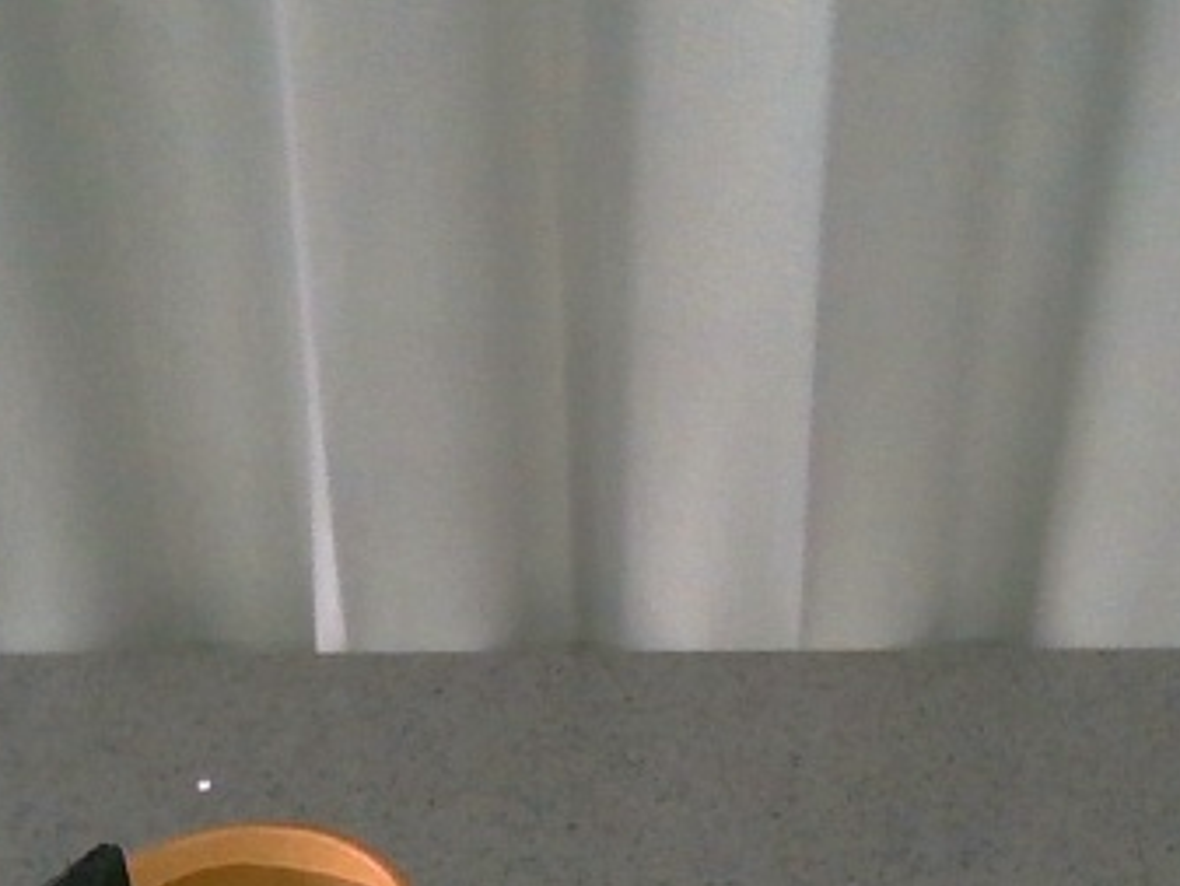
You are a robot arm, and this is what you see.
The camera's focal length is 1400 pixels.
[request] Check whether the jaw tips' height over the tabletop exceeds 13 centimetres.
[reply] Yes
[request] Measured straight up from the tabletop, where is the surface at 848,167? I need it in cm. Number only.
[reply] 22.2
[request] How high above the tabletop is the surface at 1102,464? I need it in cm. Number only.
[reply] 8.8
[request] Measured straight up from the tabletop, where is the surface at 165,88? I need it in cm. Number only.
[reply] 24.6
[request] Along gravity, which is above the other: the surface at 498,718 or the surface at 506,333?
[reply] surface at 506,333
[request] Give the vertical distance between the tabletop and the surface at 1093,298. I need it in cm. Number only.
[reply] 16.2
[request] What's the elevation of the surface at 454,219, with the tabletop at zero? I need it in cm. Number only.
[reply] 20.1
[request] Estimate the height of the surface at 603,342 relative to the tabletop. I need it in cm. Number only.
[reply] 14.1
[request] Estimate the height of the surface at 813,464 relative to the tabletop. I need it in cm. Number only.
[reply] 9.5
